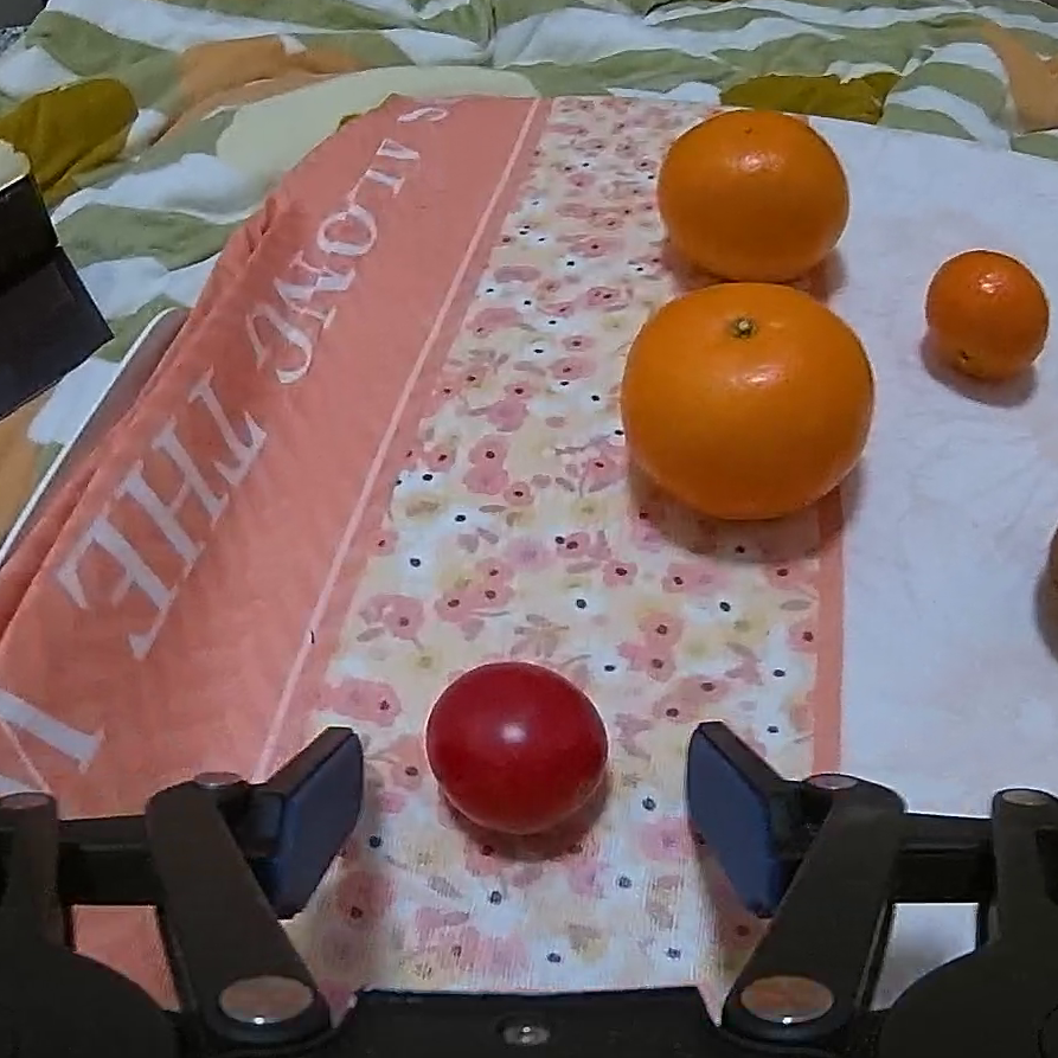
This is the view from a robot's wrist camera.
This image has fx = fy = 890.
When a scanner sweeps this picture from top to bottom, does it reach the red tomato at <517, 743> earlier than the small orange at <754, 192>?
A) no
B) yes
Answer: A
Suppose a radar at the camera lens pinged once. Would the echo off the red tomato at <517, 743> arrive after the echo off the small orange at <754, 192>?
A) no
B) yes
Answer: A
If something is placed just right of the small orange at <754, 192> in the picture, is it on the side of the small orange at <754, 192> that faces the red tomato at <517, 743>?
A) yes
B) no
Answer: B
In image coordinates where x increases rightward, what sign, positive or negative, does the horizontal displacement from the small orange at <754, 192> to the red tomato at <517, 743> have?
A) positive
B) negative
Answer: B
